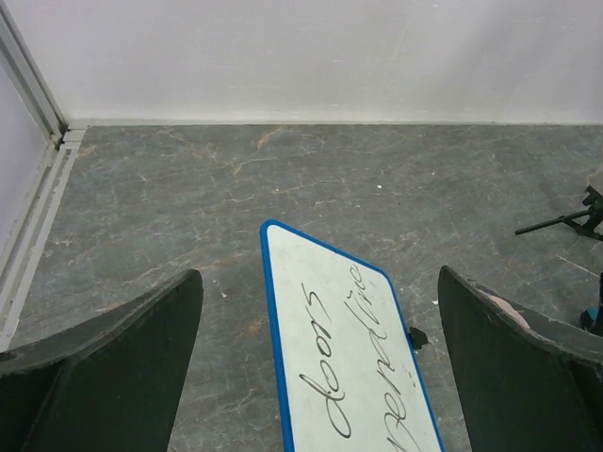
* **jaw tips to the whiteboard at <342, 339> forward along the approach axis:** 7 cm
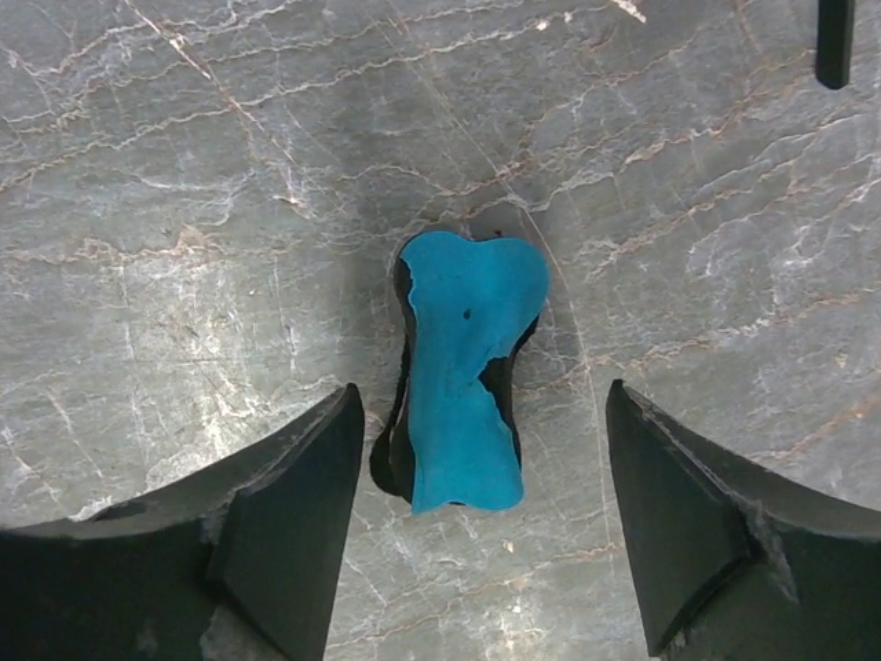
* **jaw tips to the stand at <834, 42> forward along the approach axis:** 8 cm
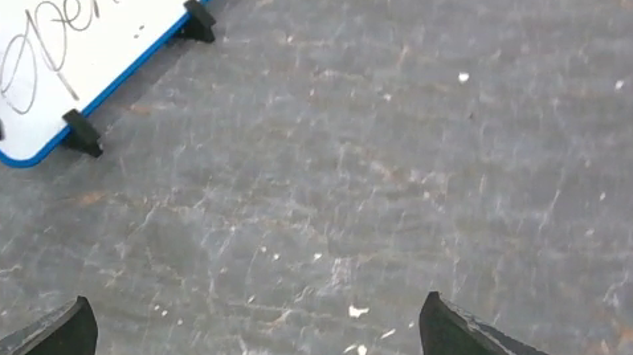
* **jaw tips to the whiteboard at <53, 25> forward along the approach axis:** 36 cm
